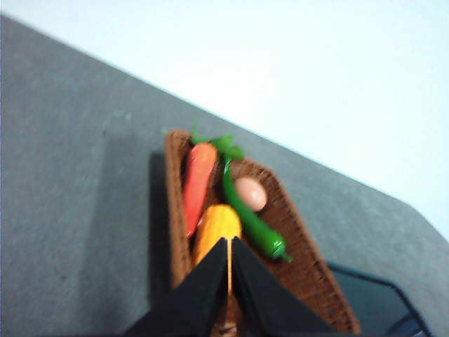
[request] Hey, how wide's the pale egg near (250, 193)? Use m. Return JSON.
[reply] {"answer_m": 0.057}
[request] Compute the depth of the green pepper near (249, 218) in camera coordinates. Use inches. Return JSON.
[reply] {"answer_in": 16.6}
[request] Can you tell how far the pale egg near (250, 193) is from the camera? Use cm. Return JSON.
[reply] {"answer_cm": 46.5}
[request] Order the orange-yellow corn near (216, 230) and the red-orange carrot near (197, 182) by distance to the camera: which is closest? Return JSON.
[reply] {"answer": "orange-yellow corn"}
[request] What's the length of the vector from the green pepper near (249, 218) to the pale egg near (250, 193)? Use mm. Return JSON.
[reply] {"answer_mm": 52}
